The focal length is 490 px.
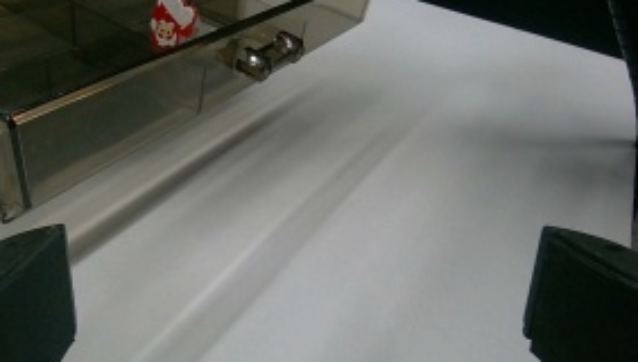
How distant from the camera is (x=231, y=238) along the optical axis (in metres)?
0.23

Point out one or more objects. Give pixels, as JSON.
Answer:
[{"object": "smoked clear-plastic drawer", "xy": [116, 111]}]

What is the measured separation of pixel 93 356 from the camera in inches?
6.38

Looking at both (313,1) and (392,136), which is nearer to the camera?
(313,1)

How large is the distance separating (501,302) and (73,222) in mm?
197

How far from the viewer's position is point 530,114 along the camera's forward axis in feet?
1.31

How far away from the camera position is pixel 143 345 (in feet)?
0.56

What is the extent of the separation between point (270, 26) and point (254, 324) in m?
0.12

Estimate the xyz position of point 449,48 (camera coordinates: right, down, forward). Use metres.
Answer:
(0.117, -0.121, 0.478)

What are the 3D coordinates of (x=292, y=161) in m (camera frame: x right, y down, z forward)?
(-0.016, -0.011, 0.284)

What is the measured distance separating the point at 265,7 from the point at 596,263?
0.25m

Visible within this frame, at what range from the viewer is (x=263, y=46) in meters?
0.19

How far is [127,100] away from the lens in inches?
5.42

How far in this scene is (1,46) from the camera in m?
0.19

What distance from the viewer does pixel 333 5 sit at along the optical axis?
0.24 metres

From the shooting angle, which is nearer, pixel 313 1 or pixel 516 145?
pixel 313 1

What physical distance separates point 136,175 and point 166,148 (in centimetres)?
3.0

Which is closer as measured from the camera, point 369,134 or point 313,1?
point 313,1
